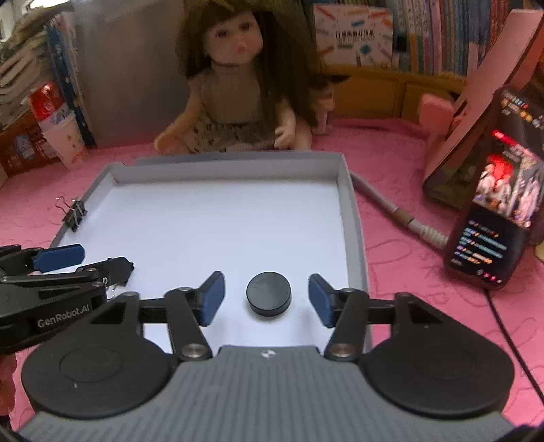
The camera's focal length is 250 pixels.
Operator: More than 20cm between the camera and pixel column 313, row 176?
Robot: Yes.
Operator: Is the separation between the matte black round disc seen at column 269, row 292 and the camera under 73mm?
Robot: No.
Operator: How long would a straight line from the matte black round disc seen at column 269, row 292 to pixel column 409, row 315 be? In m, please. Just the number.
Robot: 0.124
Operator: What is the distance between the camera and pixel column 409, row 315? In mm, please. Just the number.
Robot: 69
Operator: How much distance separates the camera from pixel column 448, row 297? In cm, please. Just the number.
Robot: 17.0
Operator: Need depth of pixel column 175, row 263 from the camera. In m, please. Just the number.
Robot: 0.217
